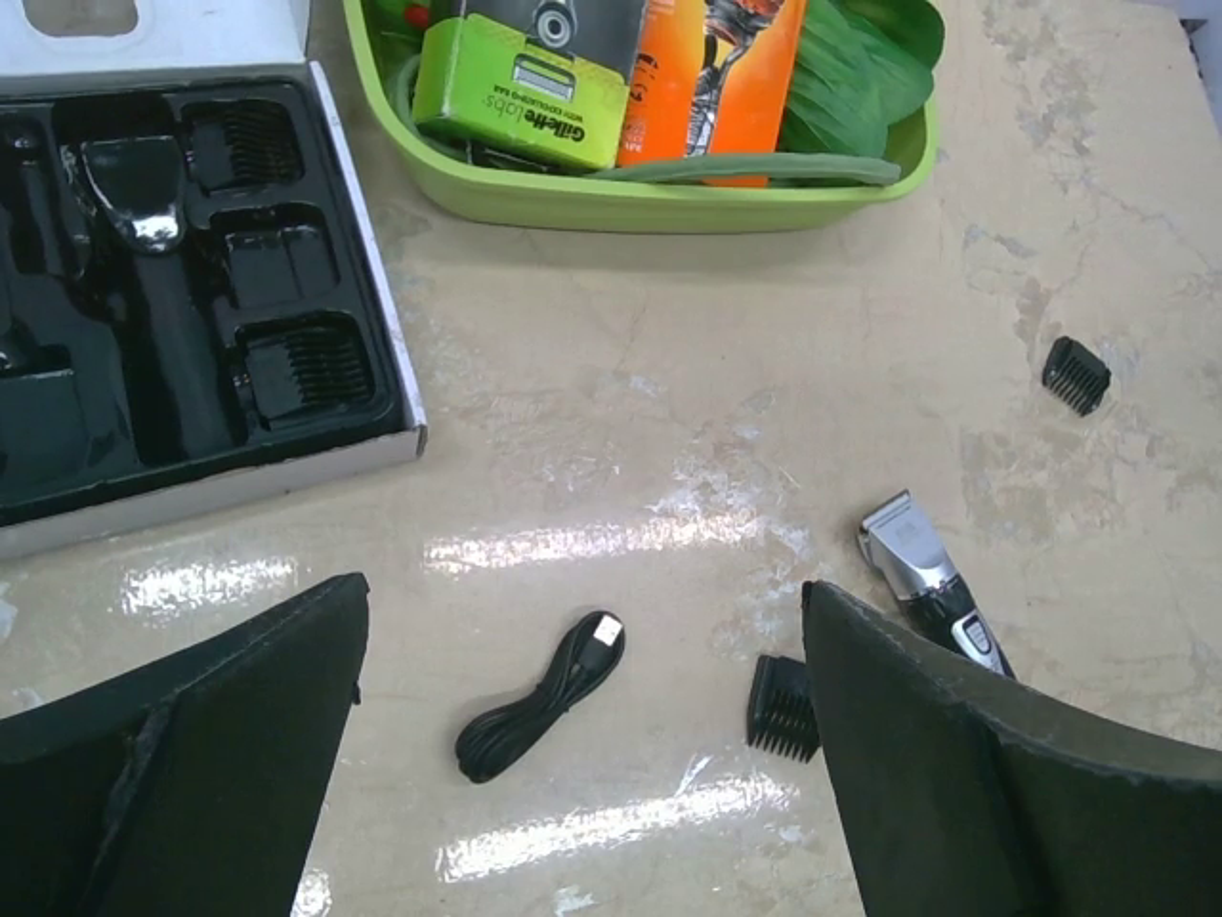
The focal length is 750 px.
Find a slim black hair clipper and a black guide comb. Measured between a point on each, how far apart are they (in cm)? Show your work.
Slim black hair clipper: at (902, 545), depth ≈ 45.1 cm
Black guide comb: at (783, 726), depth ≈ 42.8 cm
Offset in the image plane ≈ 12.8 cm
Depth offset = 45.1 − 42.8 = 2.3 cm
Straight-line distance = √(offset in the image plane² + depth offset²) = √(12.8² + 2.3²) = 13.0 cm
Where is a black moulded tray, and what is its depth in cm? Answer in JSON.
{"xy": [193, 325], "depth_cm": 34.9}
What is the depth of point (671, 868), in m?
0.399
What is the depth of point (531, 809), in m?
0.386
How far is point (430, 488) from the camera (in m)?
0.410
